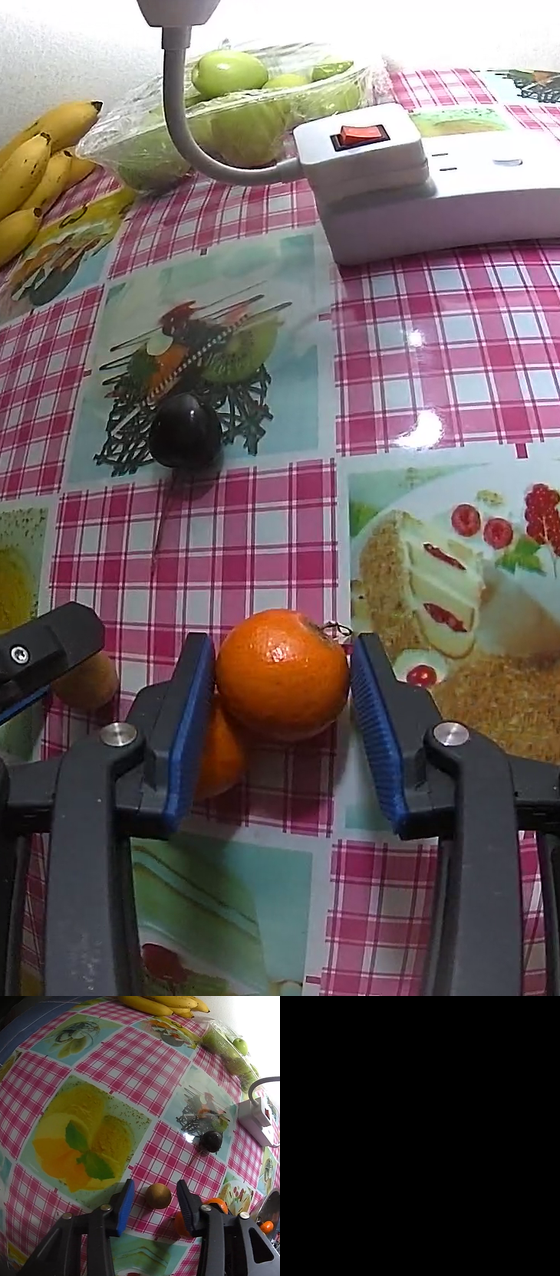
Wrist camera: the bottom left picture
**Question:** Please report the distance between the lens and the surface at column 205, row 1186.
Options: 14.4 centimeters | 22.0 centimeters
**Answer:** 14.4 centimeters

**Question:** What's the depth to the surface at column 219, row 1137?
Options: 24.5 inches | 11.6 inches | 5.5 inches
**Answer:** 5.5 inches

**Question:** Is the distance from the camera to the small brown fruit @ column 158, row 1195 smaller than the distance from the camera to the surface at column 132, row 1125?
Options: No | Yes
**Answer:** Yes

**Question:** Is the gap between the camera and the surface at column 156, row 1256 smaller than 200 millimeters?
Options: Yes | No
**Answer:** Yes

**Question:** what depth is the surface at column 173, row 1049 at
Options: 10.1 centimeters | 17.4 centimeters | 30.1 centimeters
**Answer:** 17.4 centimeters

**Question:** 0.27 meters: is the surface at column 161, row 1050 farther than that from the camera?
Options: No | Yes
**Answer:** No

